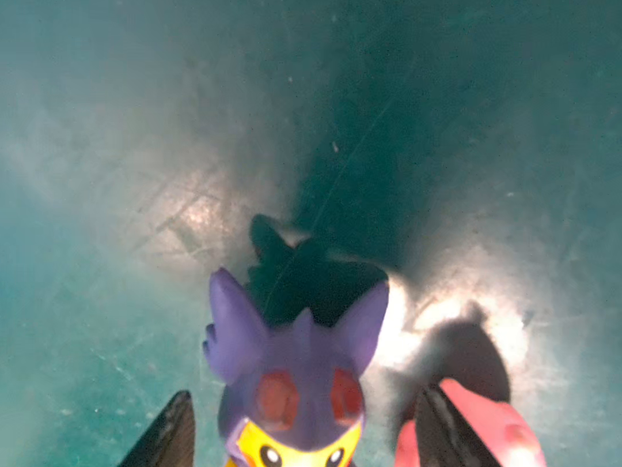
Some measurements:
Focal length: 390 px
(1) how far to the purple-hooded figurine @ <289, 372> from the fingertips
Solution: 0.5 in
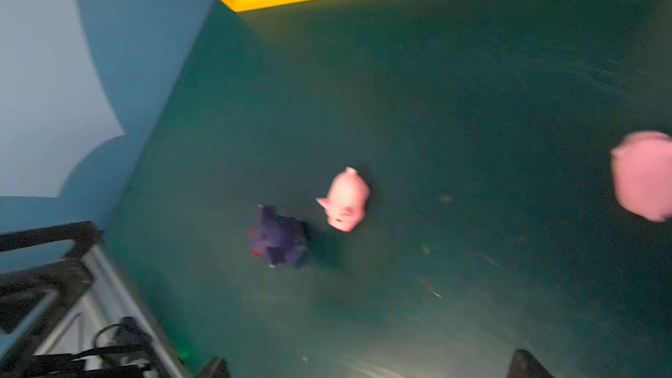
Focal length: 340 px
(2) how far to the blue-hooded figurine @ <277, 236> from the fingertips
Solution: 7.7 in
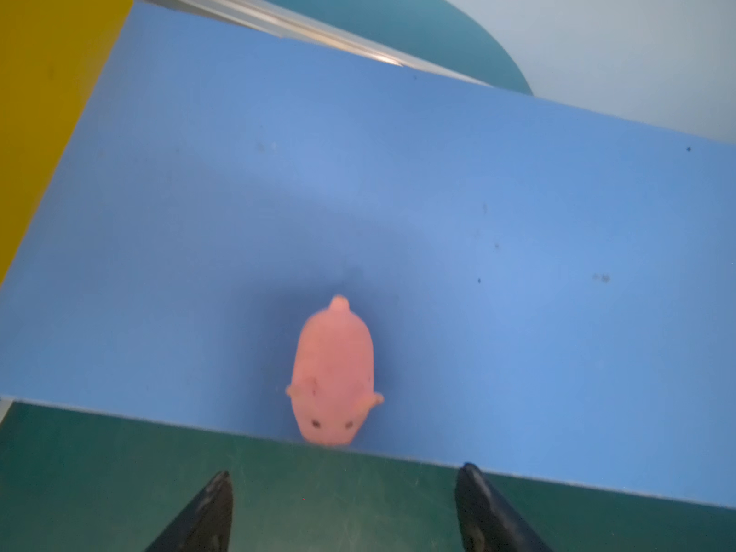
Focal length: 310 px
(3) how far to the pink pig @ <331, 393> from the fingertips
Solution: 1.0 in
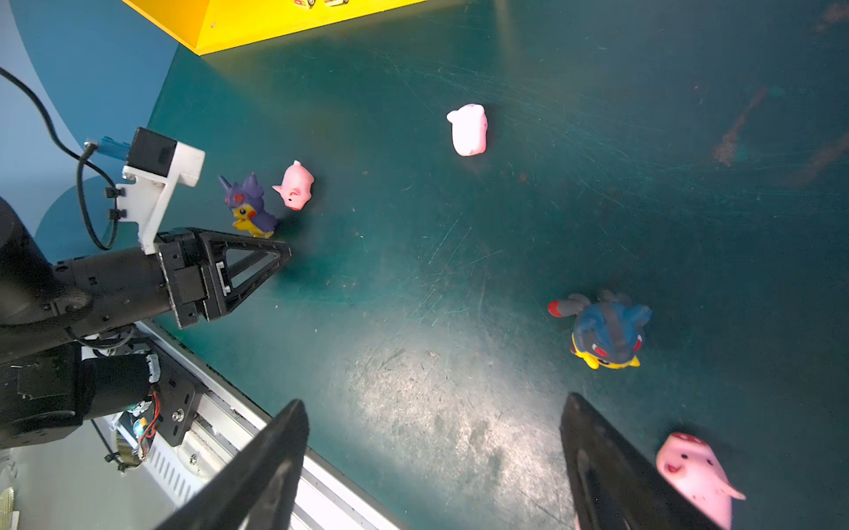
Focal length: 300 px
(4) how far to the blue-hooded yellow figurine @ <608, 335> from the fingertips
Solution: 4.9 in
